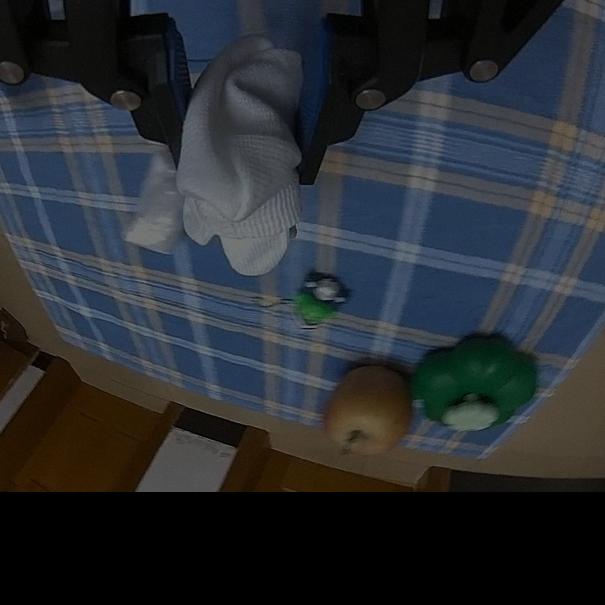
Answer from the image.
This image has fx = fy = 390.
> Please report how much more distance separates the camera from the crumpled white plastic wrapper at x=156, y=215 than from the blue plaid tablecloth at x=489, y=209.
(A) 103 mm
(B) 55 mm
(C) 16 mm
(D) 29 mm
D
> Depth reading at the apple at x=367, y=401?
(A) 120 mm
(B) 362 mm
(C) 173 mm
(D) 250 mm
D
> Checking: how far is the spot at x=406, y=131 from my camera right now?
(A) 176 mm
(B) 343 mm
A
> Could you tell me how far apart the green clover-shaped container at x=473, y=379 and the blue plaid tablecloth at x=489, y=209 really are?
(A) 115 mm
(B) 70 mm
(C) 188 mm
A
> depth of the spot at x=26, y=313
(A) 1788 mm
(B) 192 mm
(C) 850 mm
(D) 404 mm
A
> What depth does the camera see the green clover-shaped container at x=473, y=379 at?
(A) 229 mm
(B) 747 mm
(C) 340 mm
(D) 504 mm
A
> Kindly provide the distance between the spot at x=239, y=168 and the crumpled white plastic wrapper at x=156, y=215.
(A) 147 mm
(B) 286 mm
A
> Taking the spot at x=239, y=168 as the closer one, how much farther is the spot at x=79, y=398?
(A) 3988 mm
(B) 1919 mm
B
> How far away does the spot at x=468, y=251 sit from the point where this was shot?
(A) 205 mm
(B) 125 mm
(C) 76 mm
A
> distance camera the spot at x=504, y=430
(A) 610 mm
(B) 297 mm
B
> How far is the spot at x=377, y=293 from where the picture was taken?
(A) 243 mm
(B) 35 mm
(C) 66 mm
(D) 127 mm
A
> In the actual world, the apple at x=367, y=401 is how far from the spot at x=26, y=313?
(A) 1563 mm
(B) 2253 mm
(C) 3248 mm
B
